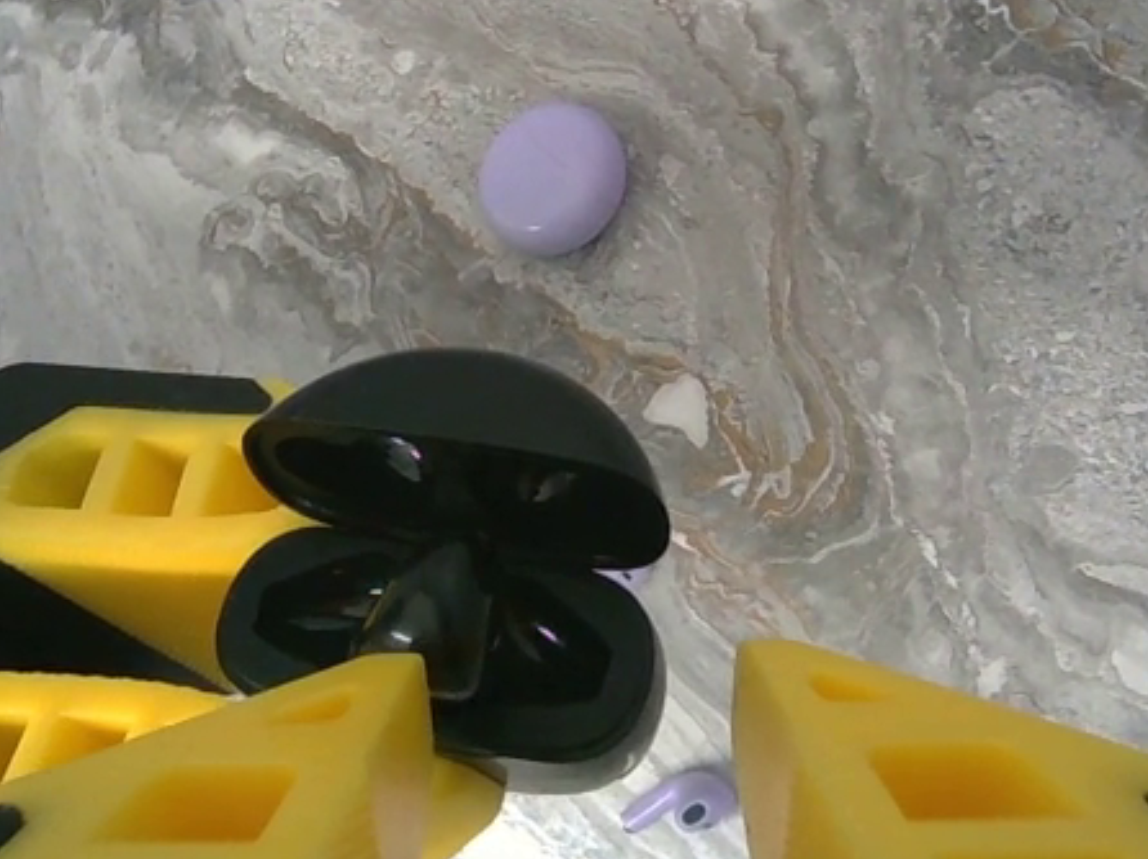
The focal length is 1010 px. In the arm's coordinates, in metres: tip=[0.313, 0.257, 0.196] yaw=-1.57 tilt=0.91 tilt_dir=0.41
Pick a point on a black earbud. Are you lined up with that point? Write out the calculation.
Black earbud: at (420, 608)
Where the gripper would land, going straight down: (616, 692)
Error right in the image ≈ -0.016 m
Error up in the image ≈ 0.008 m
Image right, in the arm's axes = (cos(yaw), sin(yaw)) = (cos(-1.57), sin(-1.57)) = (0.001, -1.000)
Image up, in the arm's axes = (-sin(yaw), cos(yaw)) = (1.000, 0.001)
Move = error right × image right + error up × image up = -0.016 × (0.001, -1.000) + 0.008 × (1.000, 0.001) = (0.008, 0.016) m
New position = tip + move = (0.313, 0.257) + (0.008, 0.016) = (0.321, 0.273) m
Distance to move = √(0.008² + 0.016²) = 0.018 m
Lined up (within 0.02 m)? 0.018 < 0.02, so yes
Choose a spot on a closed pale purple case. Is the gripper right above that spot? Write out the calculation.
Closed pale purple case: at (557, 173)
Where the gripper would land, going straight down: (616, 692)
Error right in the image ≈ -0.084 m
Error up in the image ≈ 0.150 m
Image right, in the arm's axes = (cos(yaw), sin(yaw)) = (cos(-1.57), sin(-1.57)) = (0.001, -1.000)
Image up, in the arm's axes = (-sin(yaw), cos(yaw)) = (1.000, 0.001)
Move = error right × image right + error up × image up = -0.084 × (0.001, -1.000) + 0.150 × (1.000, 0.001) = (0.150, 0.084) m
New position = tip + move = (0.313, 0.257) + (0.150, 0.084) = (0.463, 0.341) m
Distance to move = √(0.150² + 0.084²) = 0.172 m
Lined up (within 0.02 m)? 0.172 ≥ 0.02, so no
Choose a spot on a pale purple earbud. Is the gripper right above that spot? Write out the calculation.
Pale purple earbud: at (675, 798)
Where the gripper would land, going straight down: (616, 692)
Error right in the image ≈ -0.065 m (measured parallel to the ground, though from here the point appears right of the landing spot)
Error up in the image ≈ -0.026 m
Image right, in the arm's axes = (cos(yaw), sin(yaw)) = (cos(-1.57), sin(-1.57)) = (0.001, -1.000)
Image up, in the arm's axes = (-sin(yaw), cos(yaw)) = (1.000, 0.001)
Move = error right × image right + error up × image up = -0.065 × (0.001, -1.000) + (-0.026) × (1.000, 0.001) = (-0.026, 0.065) m
New position = tip + move = (0.313, 0.257) + (-0.026, 0.065) = (0.287, 0.322) m
Distance to move = √((-0.026)² + 0.065²) = 0.070 m
Lined up (within 0.02 m)? 0.070 ≥ 0.02, so no
